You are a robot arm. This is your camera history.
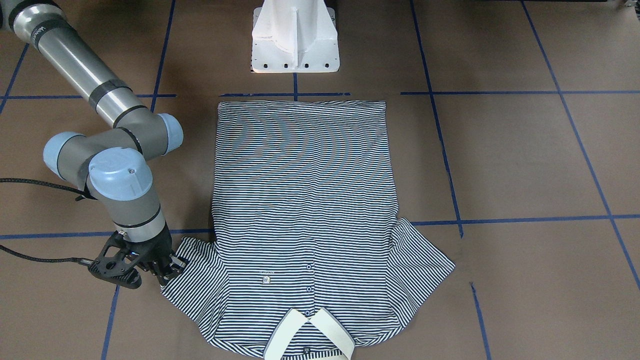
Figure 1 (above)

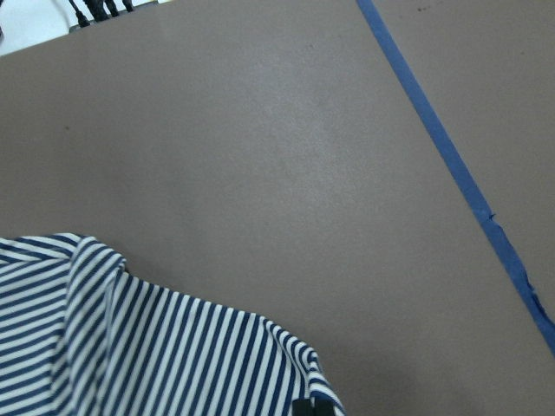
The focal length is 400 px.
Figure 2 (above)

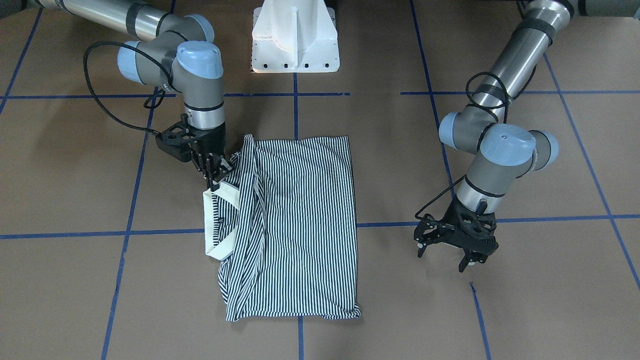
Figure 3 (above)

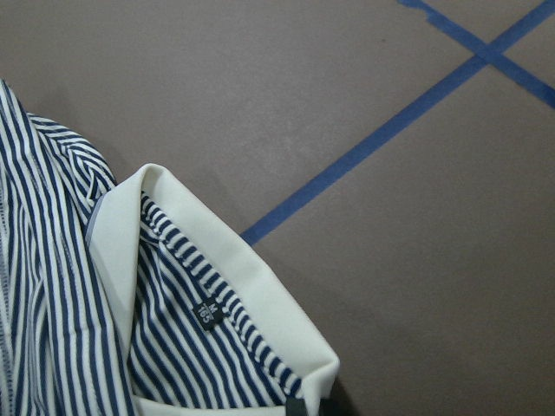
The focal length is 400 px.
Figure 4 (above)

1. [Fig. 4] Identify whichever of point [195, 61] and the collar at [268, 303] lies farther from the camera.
Probably point [195, 61].
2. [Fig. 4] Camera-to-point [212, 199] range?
Point [212, 199] sits about 23.7 cm away.
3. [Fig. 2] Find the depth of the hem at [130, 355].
Its depth is about 20.3 cm.
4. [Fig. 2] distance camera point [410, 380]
Maybe 19.6 cm.
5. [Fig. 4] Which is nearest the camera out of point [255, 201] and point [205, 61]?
Going with point [255, 201].
